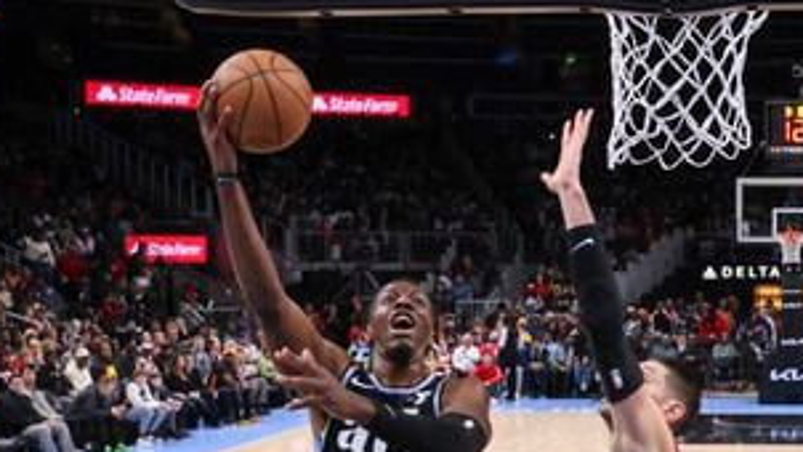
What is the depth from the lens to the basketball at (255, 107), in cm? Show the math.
Edges: (260, 48), (260, 154)
True span across the line of sight ≈ 28.0 cm
Apparent span = 154 - 48 = 106 px
Focal length ≈ 1530 px
Distance from the camera = focal length × true span / apparent span = 1530 × 28.0 / 106 = 404.2 cm
